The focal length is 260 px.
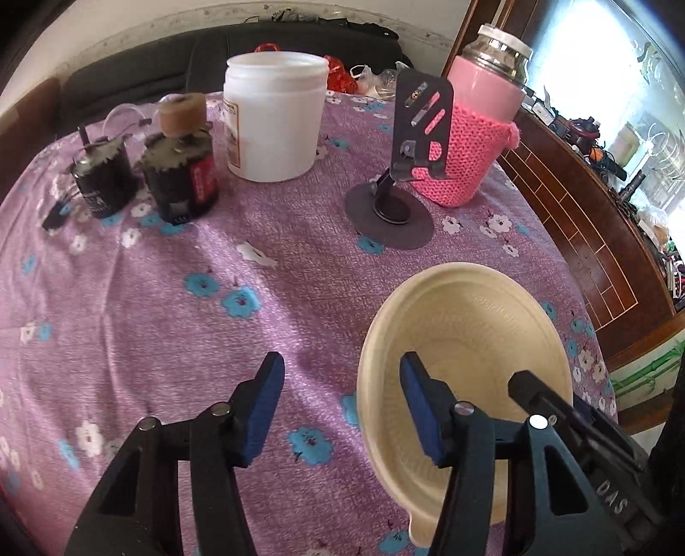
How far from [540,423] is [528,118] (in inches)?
40.85

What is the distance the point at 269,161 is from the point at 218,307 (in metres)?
0.126

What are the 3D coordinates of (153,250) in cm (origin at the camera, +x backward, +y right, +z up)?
(-15.6, -13.9, 2.7)

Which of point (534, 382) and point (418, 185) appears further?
point (418, 185)

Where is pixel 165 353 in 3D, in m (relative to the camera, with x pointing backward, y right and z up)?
(-0.125, -0.104, -0.038)

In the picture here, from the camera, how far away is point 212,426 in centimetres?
6.4

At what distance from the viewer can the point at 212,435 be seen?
0.061 metres

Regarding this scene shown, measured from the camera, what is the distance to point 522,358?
5.97 inches

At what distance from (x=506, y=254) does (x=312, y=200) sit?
0.193 metres

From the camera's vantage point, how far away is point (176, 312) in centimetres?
13.8

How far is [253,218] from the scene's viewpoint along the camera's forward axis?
0.610 feet

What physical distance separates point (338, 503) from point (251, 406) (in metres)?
0.085

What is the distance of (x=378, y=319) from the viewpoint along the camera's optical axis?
11.4 centimetres

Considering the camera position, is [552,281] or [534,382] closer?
[534,382]

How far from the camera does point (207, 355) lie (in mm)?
132

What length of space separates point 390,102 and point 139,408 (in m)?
0.533

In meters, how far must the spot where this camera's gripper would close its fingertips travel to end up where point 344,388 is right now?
0.020

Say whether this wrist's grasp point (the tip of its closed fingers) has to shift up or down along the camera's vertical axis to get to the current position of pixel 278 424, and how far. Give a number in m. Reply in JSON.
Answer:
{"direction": "down", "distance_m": 0.038}

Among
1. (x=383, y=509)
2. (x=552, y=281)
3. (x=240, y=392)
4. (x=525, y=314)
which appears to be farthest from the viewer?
(x=552, y=281)

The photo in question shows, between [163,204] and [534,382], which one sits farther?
[163,204]

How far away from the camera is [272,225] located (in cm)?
18.6

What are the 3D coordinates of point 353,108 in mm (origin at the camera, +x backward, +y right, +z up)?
(-332, 16, 272)

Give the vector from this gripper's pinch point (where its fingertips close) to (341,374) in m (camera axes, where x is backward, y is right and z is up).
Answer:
(-0.008, 0.000, -0.013)

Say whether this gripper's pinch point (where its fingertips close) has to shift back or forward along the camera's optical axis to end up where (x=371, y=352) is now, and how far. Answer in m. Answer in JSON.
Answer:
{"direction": "back", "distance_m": 0.026}

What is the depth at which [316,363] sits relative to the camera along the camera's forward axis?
13.9cm

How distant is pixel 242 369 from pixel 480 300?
0.149 m

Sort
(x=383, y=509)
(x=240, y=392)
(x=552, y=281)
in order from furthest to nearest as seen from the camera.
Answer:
(x=552, y=281) → (x=383, y=509) → (x=240, y=392)
